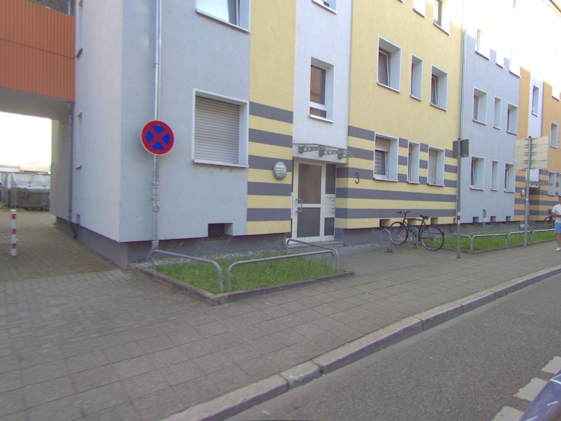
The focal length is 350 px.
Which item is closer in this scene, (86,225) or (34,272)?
(34,272)

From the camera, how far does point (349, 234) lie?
10001 mm

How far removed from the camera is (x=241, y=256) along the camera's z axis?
6.95 meters

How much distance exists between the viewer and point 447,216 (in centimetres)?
1340

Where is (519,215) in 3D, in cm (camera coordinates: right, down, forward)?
(1204, 24, 1747)

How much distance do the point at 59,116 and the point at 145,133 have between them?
766 cm

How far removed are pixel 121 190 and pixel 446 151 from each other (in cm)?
1168

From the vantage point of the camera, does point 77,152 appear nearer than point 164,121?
No

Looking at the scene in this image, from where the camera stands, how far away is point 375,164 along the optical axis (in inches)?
420

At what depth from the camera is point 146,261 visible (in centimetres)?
623

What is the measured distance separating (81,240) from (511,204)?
59.7ft

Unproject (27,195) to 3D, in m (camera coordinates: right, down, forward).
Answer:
(-16.08, -0.92, 22.19)

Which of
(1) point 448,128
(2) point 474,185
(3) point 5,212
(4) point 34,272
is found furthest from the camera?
(3) point 5,212

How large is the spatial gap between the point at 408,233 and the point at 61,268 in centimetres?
858

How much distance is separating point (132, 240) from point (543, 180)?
66.2 feet

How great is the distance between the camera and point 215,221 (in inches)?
279

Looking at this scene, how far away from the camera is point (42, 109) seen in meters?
10.6

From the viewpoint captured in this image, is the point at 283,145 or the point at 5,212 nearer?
the point at 283,145

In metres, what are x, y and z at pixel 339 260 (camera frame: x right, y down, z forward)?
(1.28, 1.03, 7.50)

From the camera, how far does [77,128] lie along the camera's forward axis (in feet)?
30.0

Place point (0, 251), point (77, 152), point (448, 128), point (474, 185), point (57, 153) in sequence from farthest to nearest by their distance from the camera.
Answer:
1. point (474, 185)
2. point (448, 128)
3. point (57, 153)
4. point (77, 152)
5. point (0, 251)

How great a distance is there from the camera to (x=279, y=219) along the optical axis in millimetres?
8100

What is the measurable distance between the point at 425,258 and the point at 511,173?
42.1 ft
